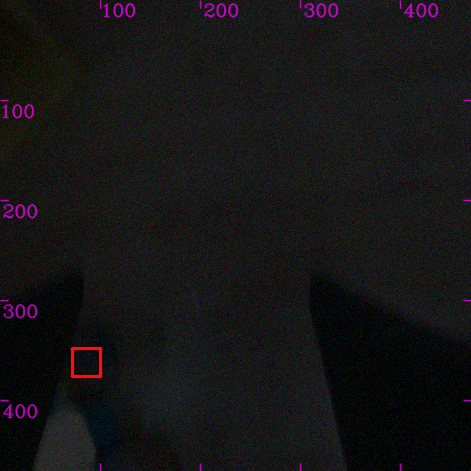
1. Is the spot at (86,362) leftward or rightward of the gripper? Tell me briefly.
Left, judging by the image.
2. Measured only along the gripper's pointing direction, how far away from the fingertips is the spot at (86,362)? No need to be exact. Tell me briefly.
Looks like 4cm.
